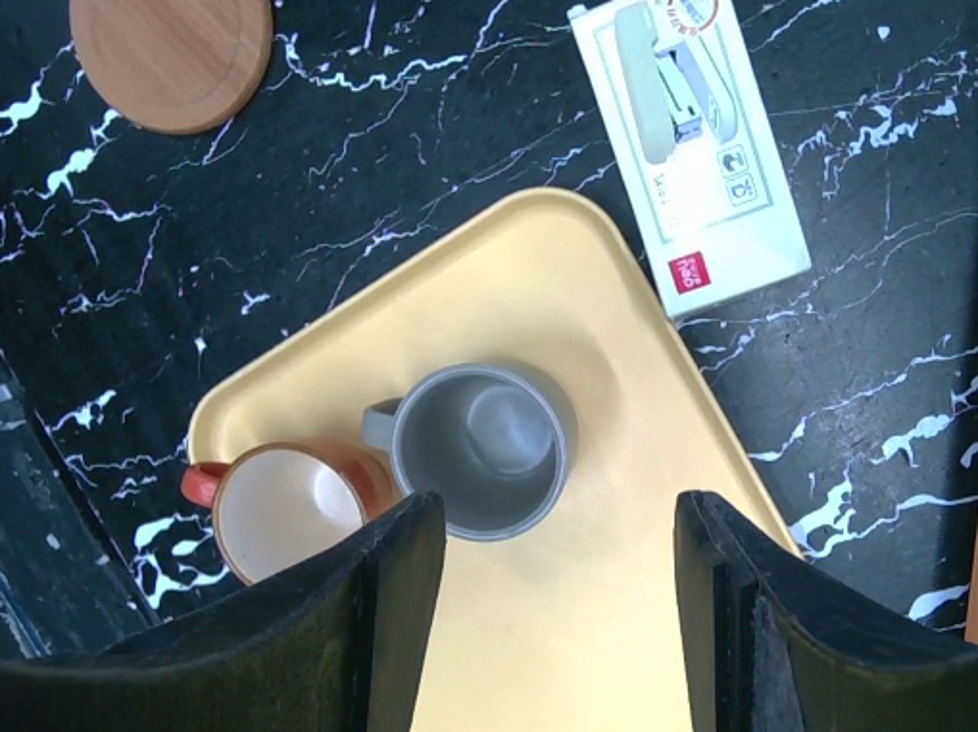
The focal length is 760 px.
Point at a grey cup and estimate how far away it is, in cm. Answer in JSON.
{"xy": [479, 435], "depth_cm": 31.9}
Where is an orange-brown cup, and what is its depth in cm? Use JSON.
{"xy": [283, 502], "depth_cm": 30.3}
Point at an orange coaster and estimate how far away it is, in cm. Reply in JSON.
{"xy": [171, 25], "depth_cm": 31.2}
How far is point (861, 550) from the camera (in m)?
0.315
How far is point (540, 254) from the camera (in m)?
0.309
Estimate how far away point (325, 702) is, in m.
0.079
